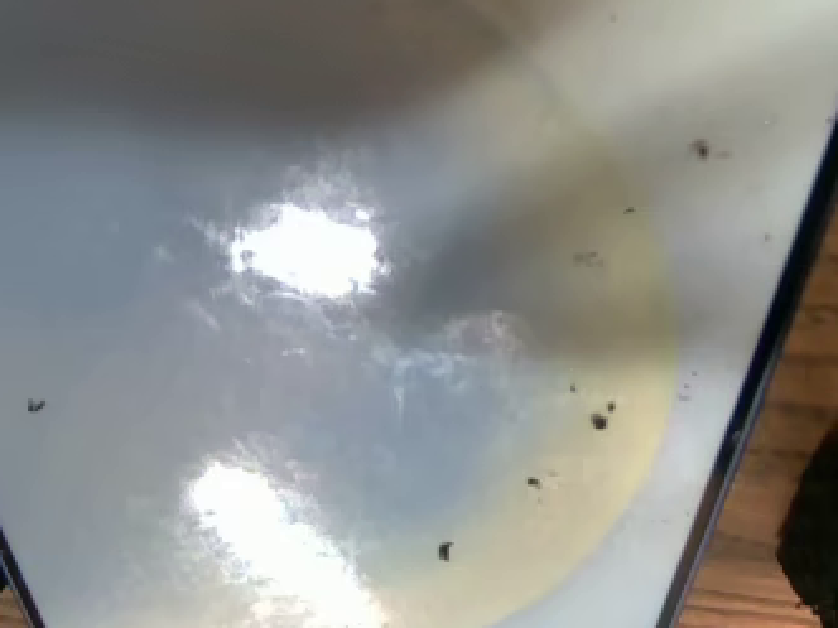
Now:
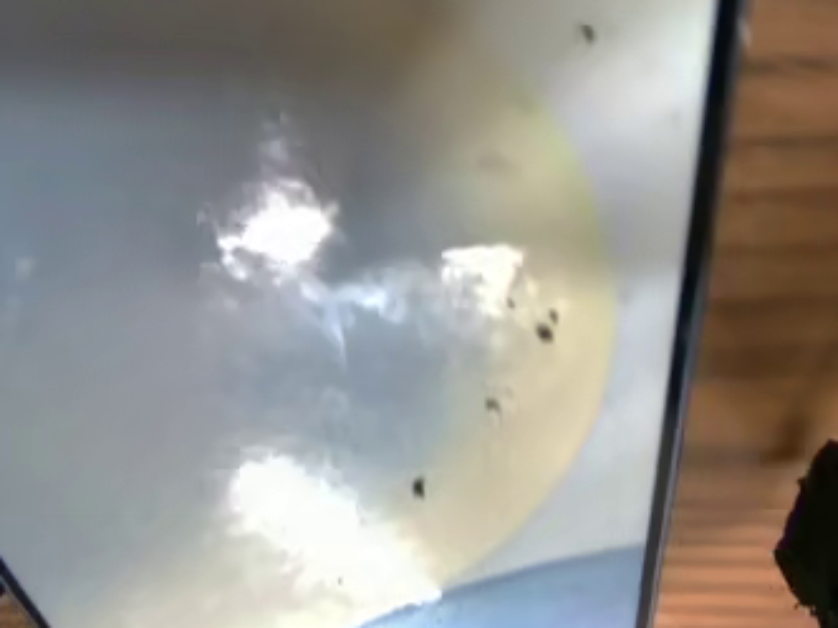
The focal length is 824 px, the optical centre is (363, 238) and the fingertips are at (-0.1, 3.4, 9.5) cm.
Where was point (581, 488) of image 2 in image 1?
[603, 572]
